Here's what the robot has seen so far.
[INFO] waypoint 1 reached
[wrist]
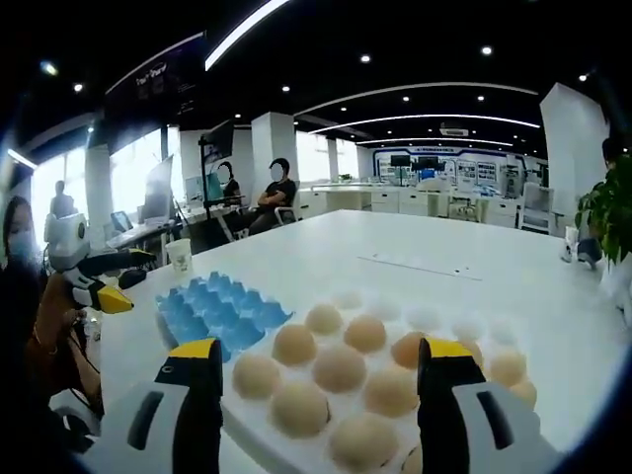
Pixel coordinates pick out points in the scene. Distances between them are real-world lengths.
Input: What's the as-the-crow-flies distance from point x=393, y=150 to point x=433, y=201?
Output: 4.88 m
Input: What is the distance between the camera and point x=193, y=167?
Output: 4.07 m
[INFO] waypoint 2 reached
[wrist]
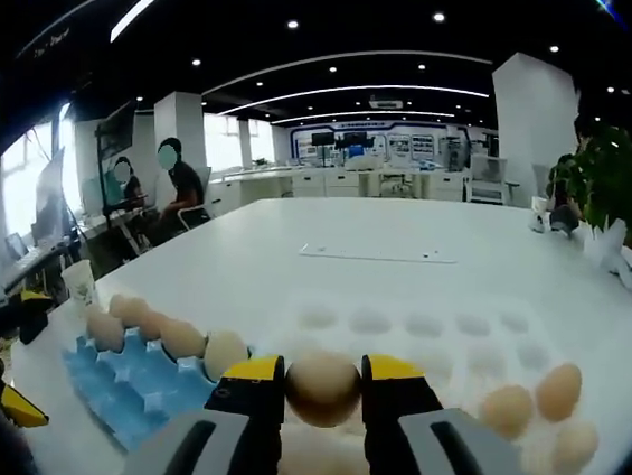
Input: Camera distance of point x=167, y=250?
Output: 0.54 m
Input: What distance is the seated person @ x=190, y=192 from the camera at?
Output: 1.77 m
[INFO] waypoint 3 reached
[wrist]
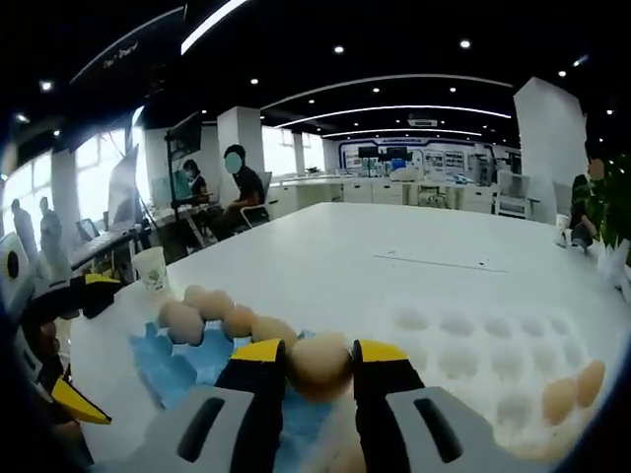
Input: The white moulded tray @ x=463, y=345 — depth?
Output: 0.14 m
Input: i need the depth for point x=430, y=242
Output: 0.45 m
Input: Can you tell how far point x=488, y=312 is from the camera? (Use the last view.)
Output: 0.16 m
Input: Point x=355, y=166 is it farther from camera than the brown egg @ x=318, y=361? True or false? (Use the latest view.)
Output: true
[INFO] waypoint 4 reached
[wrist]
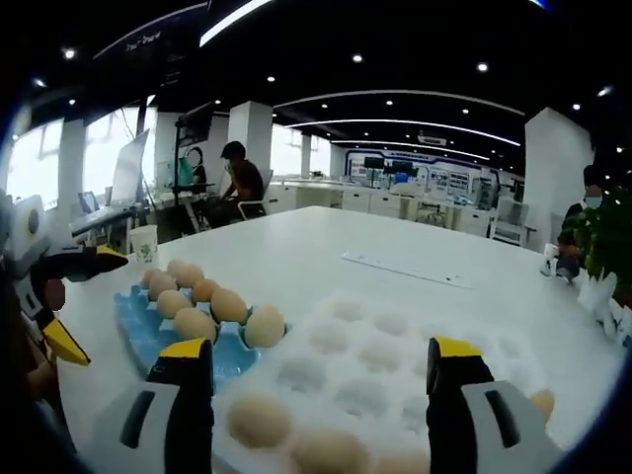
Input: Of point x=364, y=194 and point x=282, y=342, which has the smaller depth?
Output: point x=282, y=342
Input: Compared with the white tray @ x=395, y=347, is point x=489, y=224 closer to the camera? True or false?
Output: false
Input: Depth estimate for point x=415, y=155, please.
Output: 5.53 m
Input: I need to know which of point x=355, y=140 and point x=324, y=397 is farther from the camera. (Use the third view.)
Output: point x=355, y=140
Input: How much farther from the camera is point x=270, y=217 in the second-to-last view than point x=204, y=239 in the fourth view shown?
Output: 1.61 m
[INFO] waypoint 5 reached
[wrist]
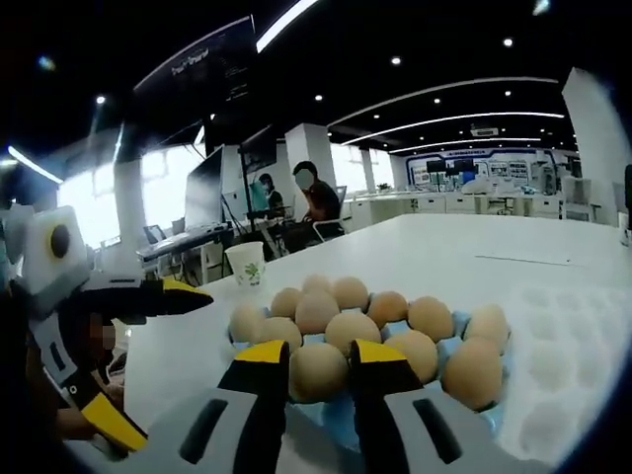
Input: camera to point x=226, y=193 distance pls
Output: 4.17 m
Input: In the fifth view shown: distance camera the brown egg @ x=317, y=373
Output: 0.10 m
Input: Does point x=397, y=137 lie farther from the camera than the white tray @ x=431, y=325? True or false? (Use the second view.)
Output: true
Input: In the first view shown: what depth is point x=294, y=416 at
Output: 0.11 m
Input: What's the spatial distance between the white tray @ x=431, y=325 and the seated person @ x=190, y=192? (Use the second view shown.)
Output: 2.02 m
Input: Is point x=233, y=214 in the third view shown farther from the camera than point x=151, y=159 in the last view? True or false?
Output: false
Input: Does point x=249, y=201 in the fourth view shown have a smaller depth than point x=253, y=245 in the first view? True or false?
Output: false
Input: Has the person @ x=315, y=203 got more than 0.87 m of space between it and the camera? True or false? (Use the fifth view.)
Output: true
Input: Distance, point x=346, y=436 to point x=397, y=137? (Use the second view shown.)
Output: 6.52 m
